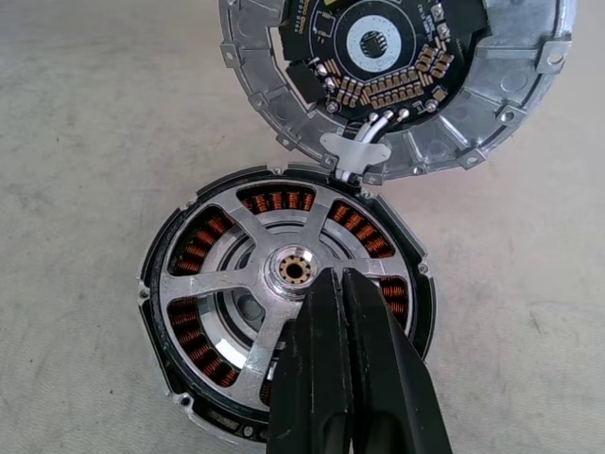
**How far is the point at 507,249 from the rotor located at 285,284 in centimeters? Just the number.**
9.9

**Less than 20 centimeters from the camera: is that where the rotor located at 285,284 is? Yes or no?**
yes

**Where along the depth axis is the lid located at 445,141, counting from the camera in centimeters? Just the number.**
10.1

**distance camera the housing located at 165,379
Use centimeters. Just the number.**
9.1

**Compute the norm of the vector from the lid located at 445,141 to the housing located at 165,379. Use centimeters. Just the number.**
9.5

**how far away is the point at 204,257 from the camera in this shot
Use centimeters. Just the number.**
11.1

**Is the separation between the point at 145,390 and the camera under 20 centimeters? Yes or no?**
yes

